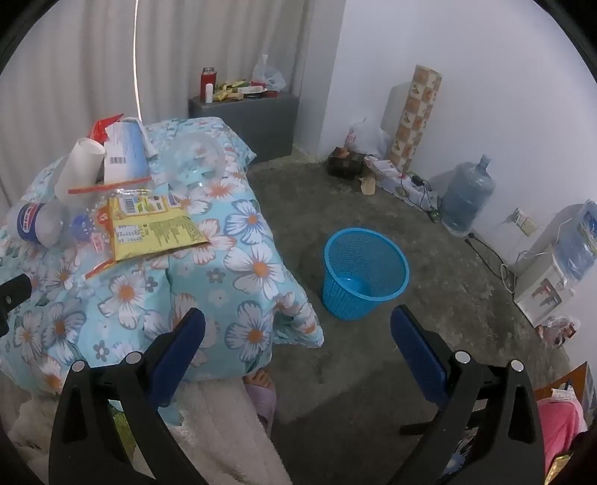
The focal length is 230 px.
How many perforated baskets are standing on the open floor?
One

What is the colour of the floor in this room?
Dark grey

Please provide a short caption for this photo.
A robotic gripper faces a room with packaging on a floral-covered surface and various items along the wall.

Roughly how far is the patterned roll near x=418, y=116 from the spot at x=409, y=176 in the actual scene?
49.1 centimetres

